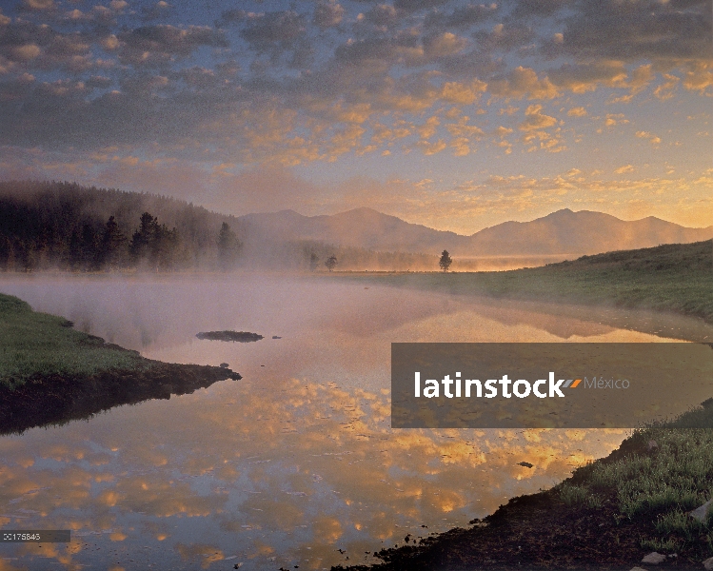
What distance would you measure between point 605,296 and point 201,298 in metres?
53.0

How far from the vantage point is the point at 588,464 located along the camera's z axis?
13.4 metres

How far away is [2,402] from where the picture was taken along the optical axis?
19.3 meters

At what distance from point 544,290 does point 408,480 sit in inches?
2654

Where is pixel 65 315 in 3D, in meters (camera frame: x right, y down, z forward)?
(-26.05, 2.68, 49.66)

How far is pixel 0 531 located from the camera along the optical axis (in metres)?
10.5

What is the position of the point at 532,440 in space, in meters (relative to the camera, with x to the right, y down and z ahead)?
(5.05, 4.43, 15.91)

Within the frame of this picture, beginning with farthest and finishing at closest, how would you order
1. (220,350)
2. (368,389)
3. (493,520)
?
(220,350), (368,389), (493,520)

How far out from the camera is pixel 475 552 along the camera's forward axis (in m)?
9.62

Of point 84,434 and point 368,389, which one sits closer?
point 84,434

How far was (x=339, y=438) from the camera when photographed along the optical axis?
16094mm

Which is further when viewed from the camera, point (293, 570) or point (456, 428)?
point (456, 428)

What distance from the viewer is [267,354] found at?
102 feet

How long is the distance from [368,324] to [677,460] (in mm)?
34189

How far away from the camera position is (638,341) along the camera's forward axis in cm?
3525

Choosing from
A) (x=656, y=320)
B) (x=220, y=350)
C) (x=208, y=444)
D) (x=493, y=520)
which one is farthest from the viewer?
(x=656, y=320)

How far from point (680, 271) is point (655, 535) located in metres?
73.0

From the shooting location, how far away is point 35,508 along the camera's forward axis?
1162 cm

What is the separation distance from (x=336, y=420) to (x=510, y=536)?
28.4 ft

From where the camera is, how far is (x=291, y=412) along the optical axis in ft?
62.1

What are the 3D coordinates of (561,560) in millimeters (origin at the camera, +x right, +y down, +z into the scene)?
(3349, 4494, 9086)

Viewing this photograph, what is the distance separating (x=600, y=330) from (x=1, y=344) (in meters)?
37.8

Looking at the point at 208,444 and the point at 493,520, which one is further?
the point at 208,444
